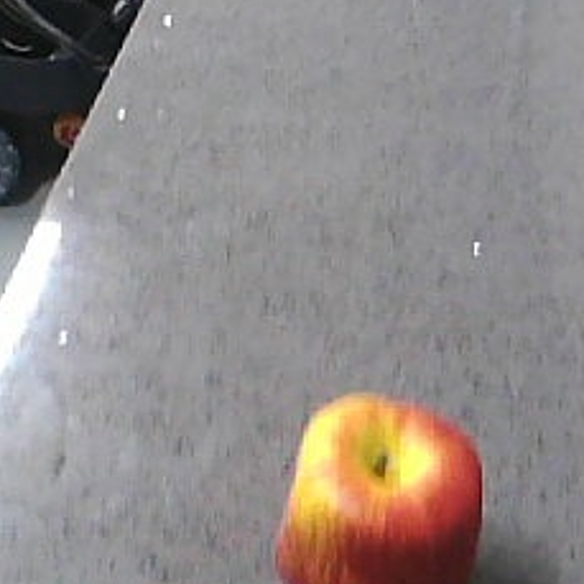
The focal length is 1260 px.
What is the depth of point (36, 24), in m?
2.061
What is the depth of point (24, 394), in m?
0.523
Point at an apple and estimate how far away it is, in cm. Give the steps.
Pixel: (381, 516)
Endpoints: (289, 499), (475, 544)
Apparent size = √((475 - 289)² + (544 - 499)²) = 191 px
True size ≈ 6.0 cm
Depth = focal length × true size / apparent size = 1260 × 6.0 / 191 = 39.6 cm
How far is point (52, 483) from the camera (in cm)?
48.3
